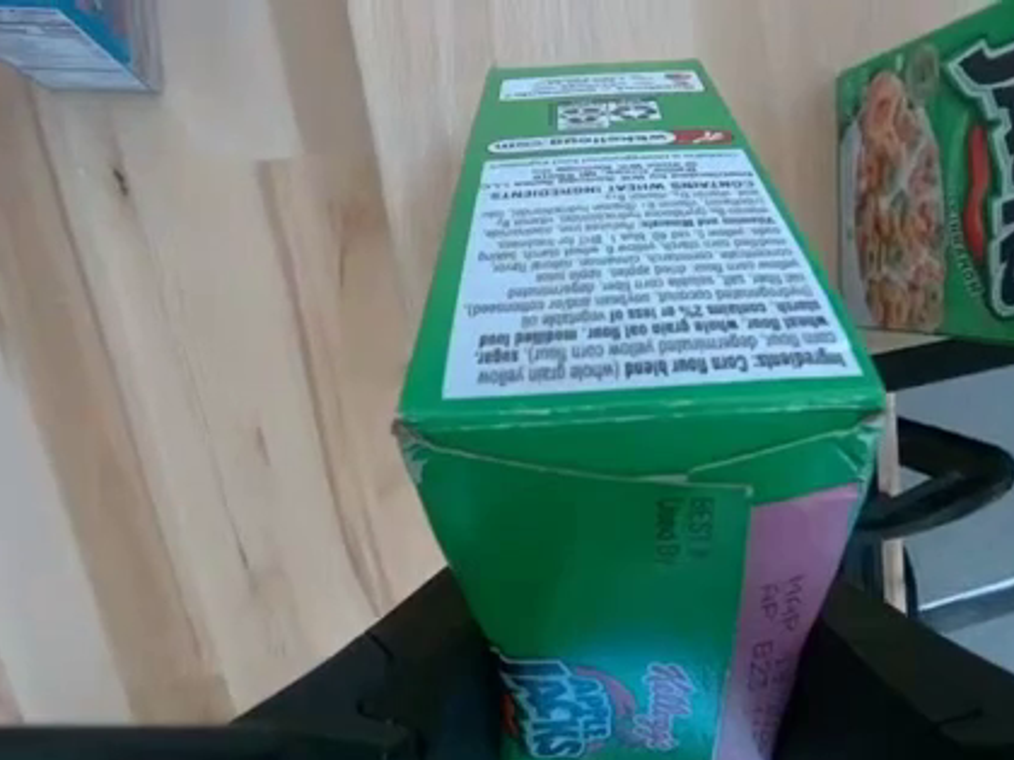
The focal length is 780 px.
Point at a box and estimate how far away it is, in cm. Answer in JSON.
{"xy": [643, 399], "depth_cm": 6.2}
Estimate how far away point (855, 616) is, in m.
0.079
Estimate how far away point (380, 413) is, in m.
0.359
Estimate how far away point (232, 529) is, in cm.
35.5
